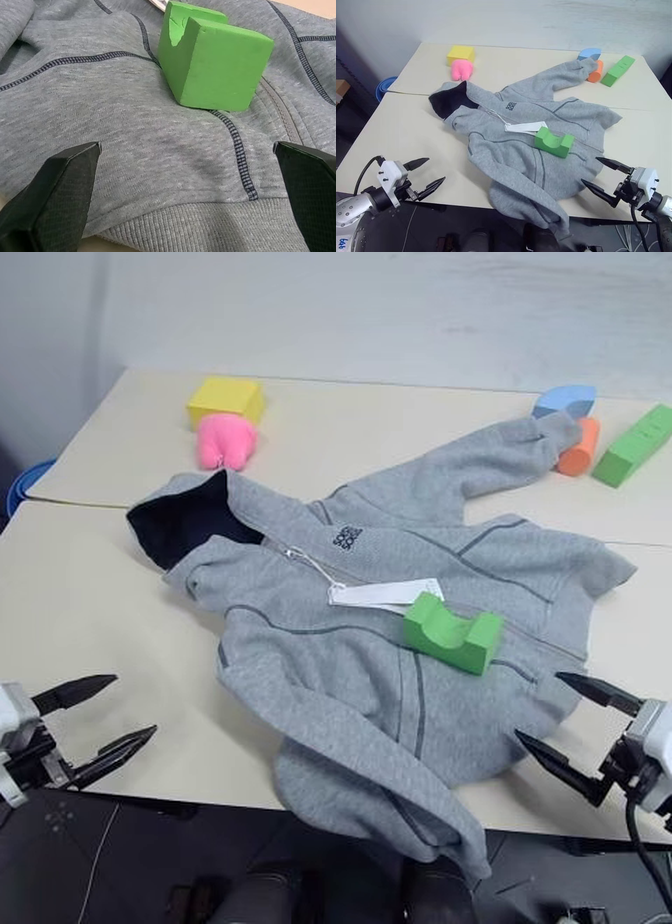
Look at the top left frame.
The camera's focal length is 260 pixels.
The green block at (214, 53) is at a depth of 5 inches.
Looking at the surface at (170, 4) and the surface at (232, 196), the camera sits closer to the surface at (232, 196).
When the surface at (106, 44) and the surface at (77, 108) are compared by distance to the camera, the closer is the surface at (77, 108).
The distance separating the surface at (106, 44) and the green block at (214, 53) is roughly 3 inches.
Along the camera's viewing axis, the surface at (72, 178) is 3 inches out.
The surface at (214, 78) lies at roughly 6 inches from the camera.
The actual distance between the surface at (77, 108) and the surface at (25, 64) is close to 2 inches.
